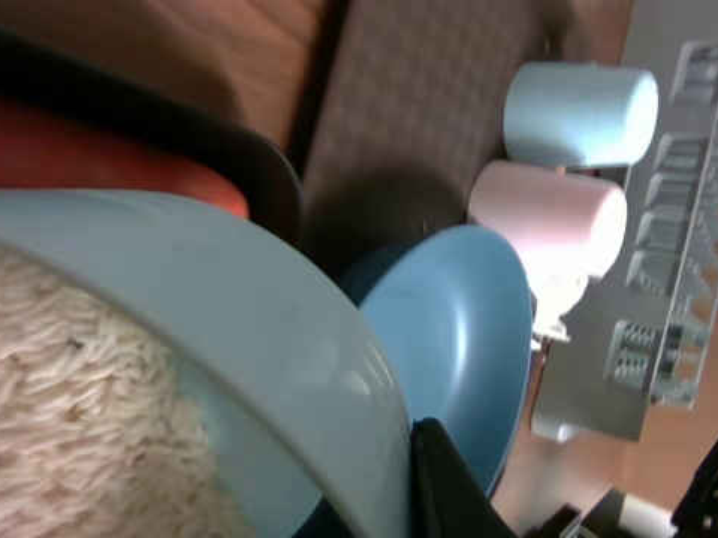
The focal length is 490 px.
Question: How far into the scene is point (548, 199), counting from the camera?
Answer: Around 28.7 centimeters.

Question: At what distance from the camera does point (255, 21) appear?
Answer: Around 18.9 centimeters.

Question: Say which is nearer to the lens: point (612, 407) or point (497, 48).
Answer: Point (497, 48).

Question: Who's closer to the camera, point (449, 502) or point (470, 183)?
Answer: Point (449, 502).

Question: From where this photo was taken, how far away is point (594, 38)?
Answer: Around 42.3 centimeters.

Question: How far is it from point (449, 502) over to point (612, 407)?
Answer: Around 46.0 centimeters.

